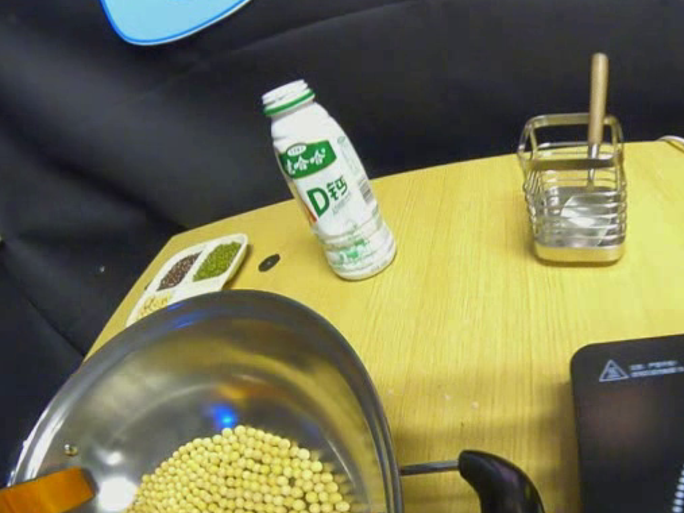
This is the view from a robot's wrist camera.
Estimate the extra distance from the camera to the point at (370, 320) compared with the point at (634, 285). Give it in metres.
0.087 m
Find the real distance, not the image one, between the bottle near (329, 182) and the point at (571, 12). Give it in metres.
0.453 m
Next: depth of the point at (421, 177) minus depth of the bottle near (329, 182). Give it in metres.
0.183 m
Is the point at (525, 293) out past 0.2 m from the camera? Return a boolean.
true
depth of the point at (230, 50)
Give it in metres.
0.575 m
